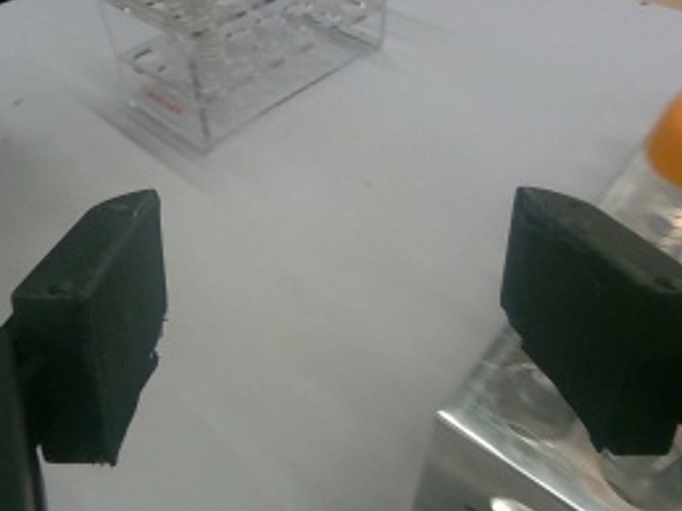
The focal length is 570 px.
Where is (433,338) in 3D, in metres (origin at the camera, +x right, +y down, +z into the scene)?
(0.036, 0.033, 0.234)

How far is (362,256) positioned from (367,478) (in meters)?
0.099

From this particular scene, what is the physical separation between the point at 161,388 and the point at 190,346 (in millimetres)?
21

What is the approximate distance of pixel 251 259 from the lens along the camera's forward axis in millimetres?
262

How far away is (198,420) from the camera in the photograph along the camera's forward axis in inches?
8.26

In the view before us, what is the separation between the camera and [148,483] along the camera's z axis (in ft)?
0.637

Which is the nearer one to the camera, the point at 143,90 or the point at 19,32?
the point at 143,90

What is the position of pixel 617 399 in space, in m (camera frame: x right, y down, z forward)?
(0.037, 0.019, 0.080)

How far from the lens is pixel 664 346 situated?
7.6 cm

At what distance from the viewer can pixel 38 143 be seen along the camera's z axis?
1.050 ft

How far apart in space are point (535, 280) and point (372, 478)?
0.125 m

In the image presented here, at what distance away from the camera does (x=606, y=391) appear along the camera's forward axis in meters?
0.082

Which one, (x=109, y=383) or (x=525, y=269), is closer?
(x=109, y=383)

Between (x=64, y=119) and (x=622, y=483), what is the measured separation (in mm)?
337

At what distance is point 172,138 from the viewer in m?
0.322

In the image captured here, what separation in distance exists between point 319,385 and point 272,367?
2.0 centimetres

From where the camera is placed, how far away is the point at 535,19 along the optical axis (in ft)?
1.347

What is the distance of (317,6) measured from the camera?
0.358 meters

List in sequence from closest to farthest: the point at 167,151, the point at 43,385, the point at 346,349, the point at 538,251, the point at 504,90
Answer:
1. the point at 43,385
2. the point at 538,251
3. the point at 346,349
4. the point at 167,151
5. the point at 504,90

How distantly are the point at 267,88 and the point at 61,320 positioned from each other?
287 millimetres

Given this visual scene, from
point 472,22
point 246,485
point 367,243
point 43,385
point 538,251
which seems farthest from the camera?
point 472,22

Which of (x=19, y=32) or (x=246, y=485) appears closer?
(x=246, y=485)

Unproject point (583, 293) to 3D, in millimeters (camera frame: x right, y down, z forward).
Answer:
(35, 5, 86)
